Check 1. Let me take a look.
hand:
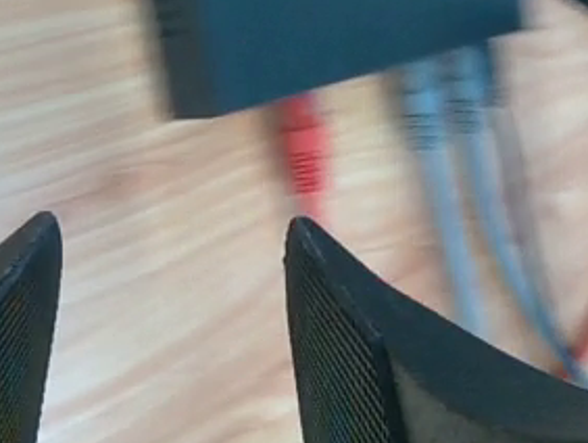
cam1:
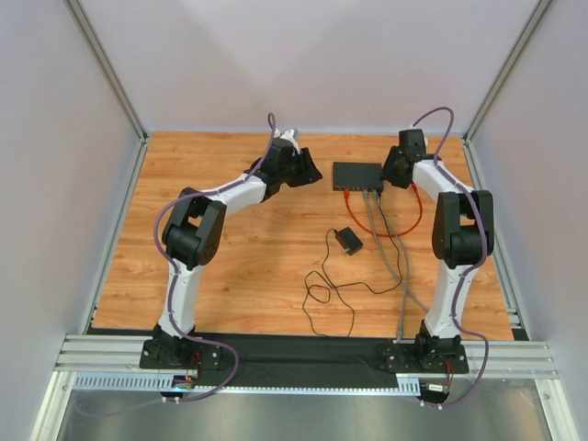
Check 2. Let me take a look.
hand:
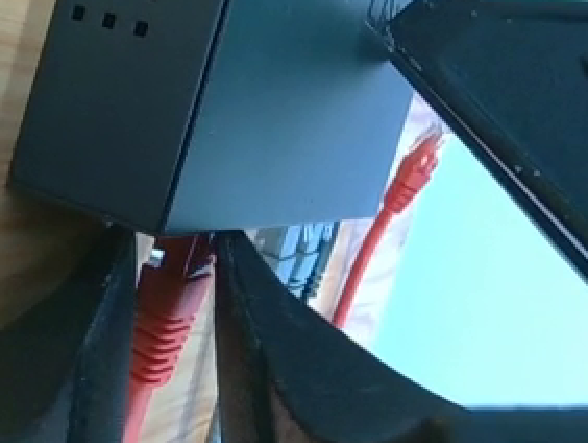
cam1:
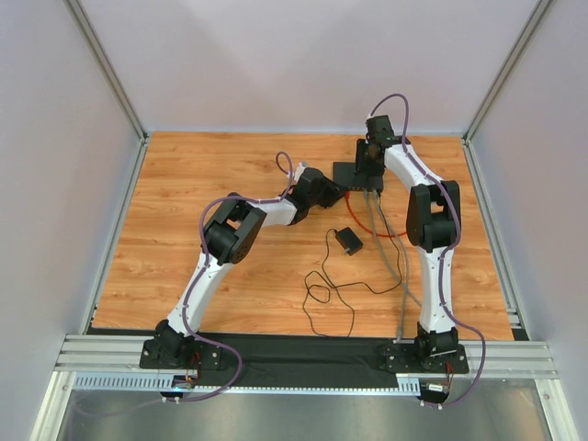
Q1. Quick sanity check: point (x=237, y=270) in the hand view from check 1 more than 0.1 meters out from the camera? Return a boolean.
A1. true

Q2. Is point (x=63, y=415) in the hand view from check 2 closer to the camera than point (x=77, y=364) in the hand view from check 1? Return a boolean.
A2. true

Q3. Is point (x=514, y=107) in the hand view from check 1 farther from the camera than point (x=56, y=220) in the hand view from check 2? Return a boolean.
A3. true

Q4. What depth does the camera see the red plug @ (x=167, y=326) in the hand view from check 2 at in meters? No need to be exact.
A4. approximately 0.14 meters

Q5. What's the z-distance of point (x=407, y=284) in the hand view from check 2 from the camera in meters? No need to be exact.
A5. approximately 0.60 meters

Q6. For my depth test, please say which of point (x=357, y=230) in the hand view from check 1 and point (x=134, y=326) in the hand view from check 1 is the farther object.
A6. point (x=357, y=230) in the hand view from check 1

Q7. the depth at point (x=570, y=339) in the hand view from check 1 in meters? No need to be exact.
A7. approximately 0.40 meters

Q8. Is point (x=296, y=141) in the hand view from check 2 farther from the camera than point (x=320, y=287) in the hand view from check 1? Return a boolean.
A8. true

